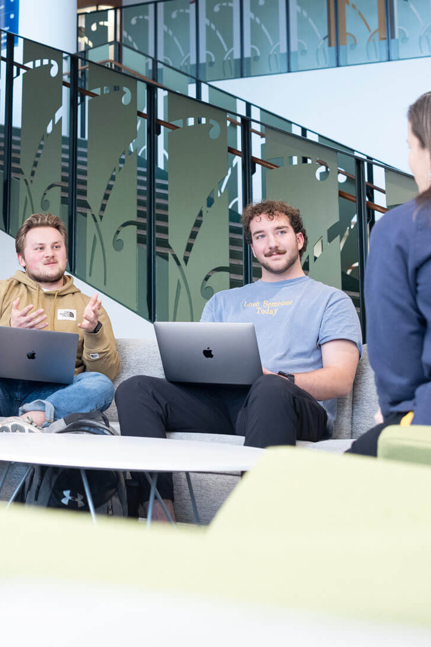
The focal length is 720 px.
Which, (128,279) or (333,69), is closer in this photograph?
(128,279)

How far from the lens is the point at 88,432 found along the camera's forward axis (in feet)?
7.60

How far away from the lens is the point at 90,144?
14.3 ft

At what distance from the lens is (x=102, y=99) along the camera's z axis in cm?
438

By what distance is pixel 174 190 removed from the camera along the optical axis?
4.14 metres

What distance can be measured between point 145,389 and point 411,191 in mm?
2103

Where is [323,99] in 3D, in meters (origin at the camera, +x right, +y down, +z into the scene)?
(1.19, -2.46, 7.86)

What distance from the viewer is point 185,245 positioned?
4134mm

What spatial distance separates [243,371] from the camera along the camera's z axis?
2.35 meters

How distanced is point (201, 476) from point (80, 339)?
93cm

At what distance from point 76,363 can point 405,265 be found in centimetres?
190

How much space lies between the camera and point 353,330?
2605 mm

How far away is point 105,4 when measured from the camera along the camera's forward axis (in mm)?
9494

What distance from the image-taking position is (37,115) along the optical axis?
4.55 meters

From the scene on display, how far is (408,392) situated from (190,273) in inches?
110

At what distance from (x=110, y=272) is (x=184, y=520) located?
2.11 metres

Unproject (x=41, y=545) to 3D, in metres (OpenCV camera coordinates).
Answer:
(-0.08, 0.11, 0.35)

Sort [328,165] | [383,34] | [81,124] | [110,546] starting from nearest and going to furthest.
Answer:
[110,546]
[328,165]
[81,124]
[383,34]

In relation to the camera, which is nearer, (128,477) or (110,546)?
(110,546)

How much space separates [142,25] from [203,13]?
31.1 inches

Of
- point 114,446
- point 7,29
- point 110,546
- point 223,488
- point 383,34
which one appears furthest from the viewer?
point 383,34

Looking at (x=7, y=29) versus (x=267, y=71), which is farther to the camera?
(x=267, y=71)

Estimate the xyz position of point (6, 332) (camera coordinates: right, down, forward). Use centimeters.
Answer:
(-76, 3, 260)
